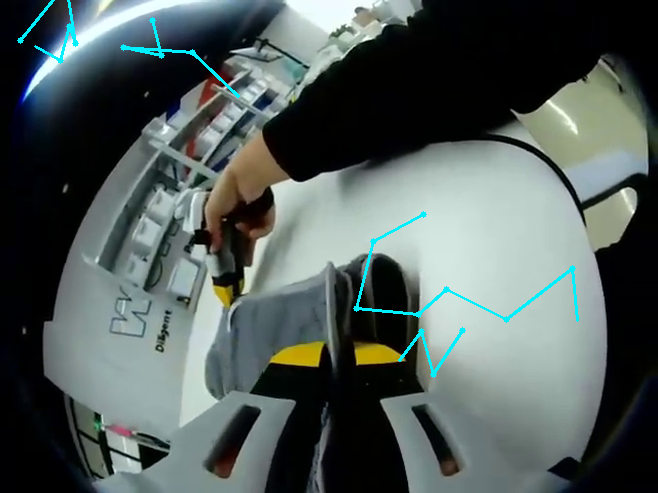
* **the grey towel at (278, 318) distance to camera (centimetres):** 18.8
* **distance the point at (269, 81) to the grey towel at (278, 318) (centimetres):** 498.3
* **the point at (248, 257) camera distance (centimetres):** 34.5
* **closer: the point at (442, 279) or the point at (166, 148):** point at (442, 279)
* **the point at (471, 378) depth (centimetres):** 7.8
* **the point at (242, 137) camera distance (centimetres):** 334.7
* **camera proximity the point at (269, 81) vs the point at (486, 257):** point at (486, 257)
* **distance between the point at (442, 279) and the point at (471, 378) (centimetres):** 6.1
